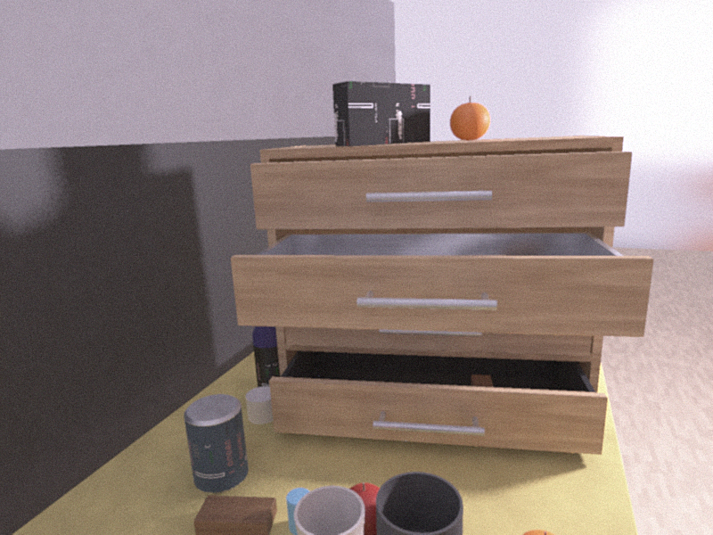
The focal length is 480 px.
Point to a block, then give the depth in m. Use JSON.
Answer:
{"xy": [235, 515], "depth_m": 0.571}

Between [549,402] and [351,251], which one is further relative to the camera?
[351,251]

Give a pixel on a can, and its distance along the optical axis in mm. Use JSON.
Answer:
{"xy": [217, 443], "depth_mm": 617}

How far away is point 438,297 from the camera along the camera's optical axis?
554 mm

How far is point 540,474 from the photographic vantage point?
650 millimetres

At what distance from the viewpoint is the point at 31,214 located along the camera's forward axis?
66.5 cm

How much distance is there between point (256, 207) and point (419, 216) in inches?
8.75

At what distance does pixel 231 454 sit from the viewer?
631 mm

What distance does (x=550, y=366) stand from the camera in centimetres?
86.2

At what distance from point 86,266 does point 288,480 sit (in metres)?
0.449

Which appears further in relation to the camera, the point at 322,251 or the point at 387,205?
the point at 322,251

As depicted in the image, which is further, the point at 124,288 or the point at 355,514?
the point at 124,288

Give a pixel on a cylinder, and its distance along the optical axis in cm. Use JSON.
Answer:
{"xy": [259, 406], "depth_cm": 78.3}

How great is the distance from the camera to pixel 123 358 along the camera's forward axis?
0.828 m

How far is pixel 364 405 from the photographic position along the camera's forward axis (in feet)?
2.310

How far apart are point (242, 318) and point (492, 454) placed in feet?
1.335

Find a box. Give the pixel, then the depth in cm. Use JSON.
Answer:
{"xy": [381, 113], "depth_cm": 74.2}

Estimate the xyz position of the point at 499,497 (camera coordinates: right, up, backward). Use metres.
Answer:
(0.183, -0.293, -0.614)

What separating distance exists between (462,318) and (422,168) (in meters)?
0.194

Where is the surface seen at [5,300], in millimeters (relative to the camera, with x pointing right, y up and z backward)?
(-467, -44, -640)

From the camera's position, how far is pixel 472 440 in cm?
68.9
